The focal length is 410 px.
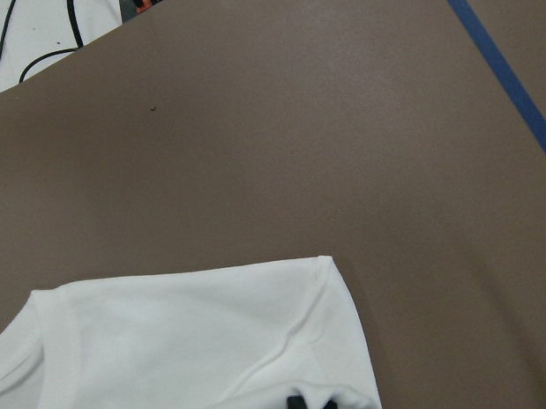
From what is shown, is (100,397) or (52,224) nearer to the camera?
(100,397)

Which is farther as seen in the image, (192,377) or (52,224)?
(52,224)

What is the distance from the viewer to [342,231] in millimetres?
254

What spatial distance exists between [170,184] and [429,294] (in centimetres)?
18.3

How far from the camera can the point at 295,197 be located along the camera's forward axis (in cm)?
26.6

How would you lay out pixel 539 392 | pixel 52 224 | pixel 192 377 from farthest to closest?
pixel 52 224, pixel 192 377, pixel 539 392

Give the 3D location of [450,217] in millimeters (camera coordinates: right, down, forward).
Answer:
(105, 8, 241)

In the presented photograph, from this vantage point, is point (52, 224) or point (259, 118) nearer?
point (259, 118)

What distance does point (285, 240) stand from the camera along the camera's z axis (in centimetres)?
26.2

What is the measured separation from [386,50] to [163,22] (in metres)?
0.171

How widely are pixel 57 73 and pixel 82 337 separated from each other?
207 millimetres

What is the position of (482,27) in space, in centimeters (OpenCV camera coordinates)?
(13.4, -11.4, 25.9)

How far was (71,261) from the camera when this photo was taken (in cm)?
29.4

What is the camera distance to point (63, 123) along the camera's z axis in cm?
31.8

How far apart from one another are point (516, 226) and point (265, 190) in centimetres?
15.1

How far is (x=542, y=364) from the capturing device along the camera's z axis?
216mm

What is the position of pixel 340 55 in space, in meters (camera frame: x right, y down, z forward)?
(0.046, -0.102, 0.278)

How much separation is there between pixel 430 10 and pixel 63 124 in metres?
0.281

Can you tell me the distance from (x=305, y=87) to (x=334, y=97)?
22 millimetres

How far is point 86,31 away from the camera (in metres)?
0.445

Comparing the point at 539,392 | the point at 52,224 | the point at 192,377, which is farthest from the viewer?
the point at 52,224

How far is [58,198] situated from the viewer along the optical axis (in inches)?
12.06

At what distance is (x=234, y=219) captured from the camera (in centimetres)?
27.3
